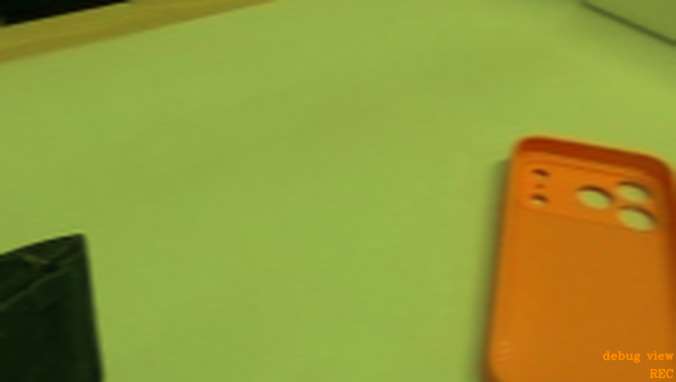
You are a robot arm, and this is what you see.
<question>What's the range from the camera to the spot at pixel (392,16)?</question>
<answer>458 mm</answer>
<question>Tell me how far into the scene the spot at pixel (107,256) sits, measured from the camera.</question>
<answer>263 mm</answer>
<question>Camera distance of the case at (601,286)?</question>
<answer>254 mm</answer>
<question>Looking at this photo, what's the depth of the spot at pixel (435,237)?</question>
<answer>277 mm</answer>
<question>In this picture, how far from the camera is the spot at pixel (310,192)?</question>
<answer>299 mm</answer>
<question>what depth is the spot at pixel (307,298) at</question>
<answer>247 mm</answer>
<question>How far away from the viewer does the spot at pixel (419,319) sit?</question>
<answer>240 mm</answer>
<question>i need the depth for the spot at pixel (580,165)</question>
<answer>317 mm</answer>
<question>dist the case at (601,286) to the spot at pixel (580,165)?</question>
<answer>82 mm</answer>
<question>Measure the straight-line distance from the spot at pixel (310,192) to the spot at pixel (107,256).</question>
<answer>90 mm</answer>
